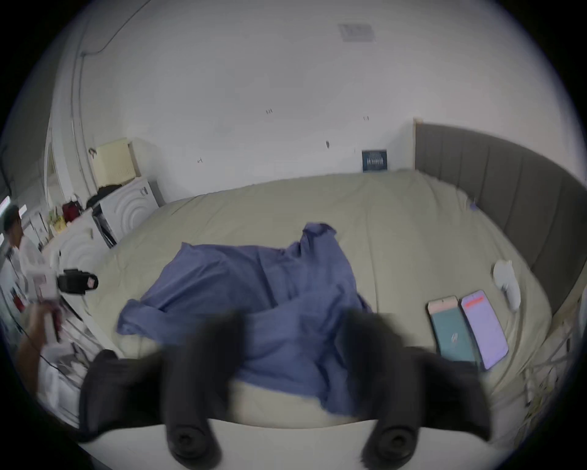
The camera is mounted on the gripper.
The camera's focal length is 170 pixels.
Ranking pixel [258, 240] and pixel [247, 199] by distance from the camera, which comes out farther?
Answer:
pixel [247, 199]
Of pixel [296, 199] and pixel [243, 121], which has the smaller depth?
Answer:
pixel [296, 199]
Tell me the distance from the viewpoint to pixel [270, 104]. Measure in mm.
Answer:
907 millimeters
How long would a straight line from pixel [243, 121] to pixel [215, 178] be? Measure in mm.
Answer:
505 millimeters
